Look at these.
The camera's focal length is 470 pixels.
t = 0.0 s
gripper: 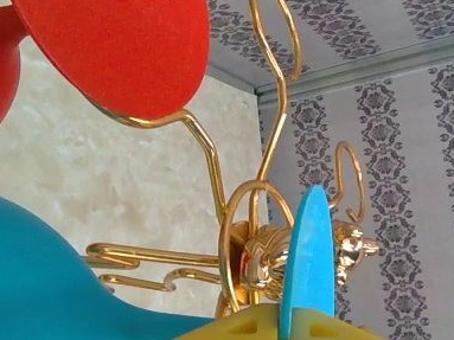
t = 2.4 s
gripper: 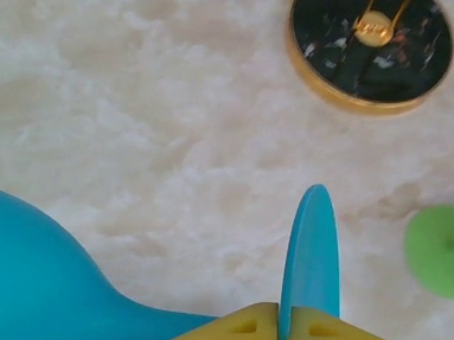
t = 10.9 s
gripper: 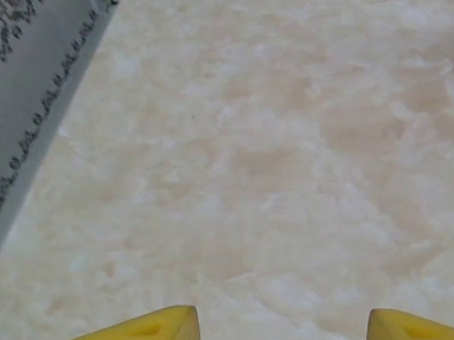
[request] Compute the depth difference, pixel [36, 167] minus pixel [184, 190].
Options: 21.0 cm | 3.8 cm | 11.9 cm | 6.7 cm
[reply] 6.7 cm
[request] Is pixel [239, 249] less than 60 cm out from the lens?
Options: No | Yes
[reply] Yes
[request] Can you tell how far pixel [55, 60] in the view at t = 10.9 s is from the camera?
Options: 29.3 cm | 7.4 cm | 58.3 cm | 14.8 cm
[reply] 58.3 cm
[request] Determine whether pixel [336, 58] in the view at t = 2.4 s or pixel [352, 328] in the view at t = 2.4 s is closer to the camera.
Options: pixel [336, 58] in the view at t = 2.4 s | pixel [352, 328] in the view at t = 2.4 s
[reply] pixel [352, 328] in the view at t = 2.4 s
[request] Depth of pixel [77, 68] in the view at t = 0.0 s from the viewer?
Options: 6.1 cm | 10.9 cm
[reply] 10.9 cm
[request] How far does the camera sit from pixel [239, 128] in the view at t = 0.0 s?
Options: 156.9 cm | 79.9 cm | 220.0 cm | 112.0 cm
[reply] 79.9 cm
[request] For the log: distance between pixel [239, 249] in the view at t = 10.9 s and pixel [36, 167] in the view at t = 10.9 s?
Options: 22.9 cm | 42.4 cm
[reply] 22.9 cm
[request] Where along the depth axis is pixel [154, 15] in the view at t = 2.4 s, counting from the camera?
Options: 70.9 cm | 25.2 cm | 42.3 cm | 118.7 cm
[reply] 42.3 cm
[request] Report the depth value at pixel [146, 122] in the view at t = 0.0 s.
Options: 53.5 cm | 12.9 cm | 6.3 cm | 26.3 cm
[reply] 12.9 cm
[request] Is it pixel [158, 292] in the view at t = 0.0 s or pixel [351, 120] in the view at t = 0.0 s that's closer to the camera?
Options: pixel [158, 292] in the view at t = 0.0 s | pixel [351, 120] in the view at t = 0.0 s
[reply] pixel [158, 292] in the view at t = 0.0 s
